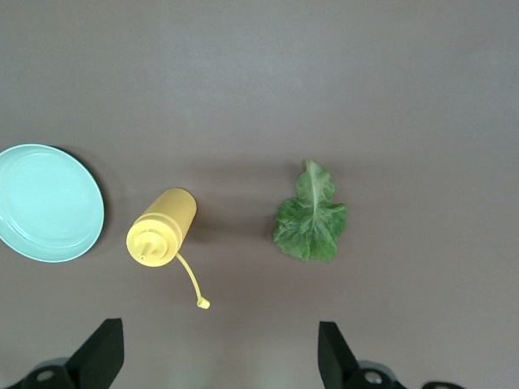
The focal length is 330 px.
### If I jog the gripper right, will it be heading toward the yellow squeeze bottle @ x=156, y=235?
Nope

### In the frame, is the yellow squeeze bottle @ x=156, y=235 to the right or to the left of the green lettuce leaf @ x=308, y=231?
Left

